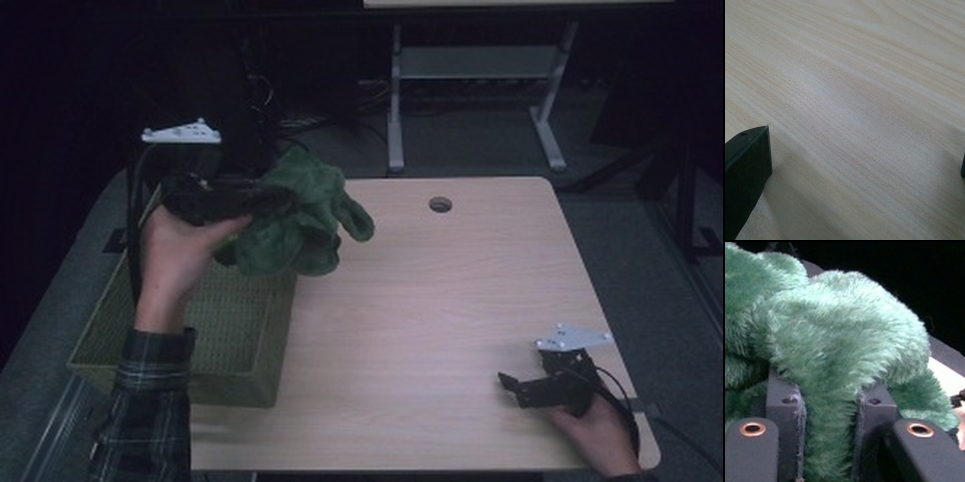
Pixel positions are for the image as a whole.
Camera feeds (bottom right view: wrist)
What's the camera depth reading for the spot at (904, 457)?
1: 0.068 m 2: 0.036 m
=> 1
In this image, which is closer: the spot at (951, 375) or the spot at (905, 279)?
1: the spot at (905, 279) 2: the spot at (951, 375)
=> 2
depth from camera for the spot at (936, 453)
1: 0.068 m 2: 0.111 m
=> 1
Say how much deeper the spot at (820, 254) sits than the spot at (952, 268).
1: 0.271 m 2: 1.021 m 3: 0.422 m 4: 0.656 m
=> 3
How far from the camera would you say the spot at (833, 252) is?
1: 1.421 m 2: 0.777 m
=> 1
